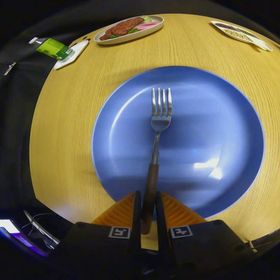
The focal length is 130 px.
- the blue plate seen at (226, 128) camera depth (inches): 4.7
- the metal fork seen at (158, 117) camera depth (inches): 5.8
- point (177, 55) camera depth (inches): 6.2
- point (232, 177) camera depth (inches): 4.3
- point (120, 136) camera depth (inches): 6.4
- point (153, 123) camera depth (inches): 5.8
